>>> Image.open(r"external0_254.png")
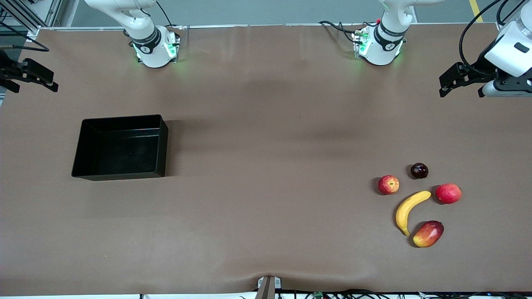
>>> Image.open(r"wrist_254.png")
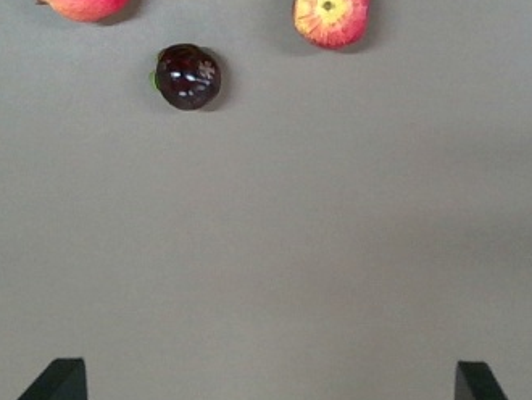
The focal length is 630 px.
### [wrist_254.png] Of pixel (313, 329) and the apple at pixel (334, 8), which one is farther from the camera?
pixel (313, 329)

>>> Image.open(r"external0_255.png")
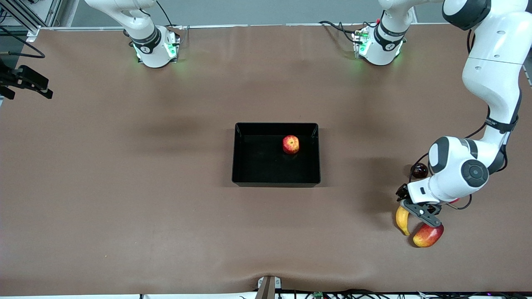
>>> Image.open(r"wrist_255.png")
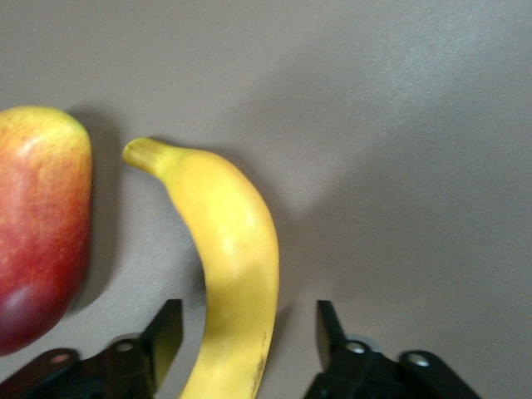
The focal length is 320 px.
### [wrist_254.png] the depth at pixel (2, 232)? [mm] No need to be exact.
about 664mm

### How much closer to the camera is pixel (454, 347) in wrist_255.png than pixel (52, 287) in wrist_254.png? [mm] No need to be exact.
496mm

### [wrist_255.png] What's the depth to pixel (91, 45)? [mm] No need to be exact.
about 177mm

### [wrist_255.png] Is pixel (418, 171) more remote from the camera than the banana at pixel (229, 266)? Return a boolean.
true

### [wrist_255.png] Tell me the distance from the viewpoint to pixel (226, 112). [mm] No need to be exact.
about 175mm

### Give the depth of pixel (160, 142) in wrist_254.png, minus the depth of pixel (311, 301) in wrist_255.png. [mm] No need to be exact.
448mm

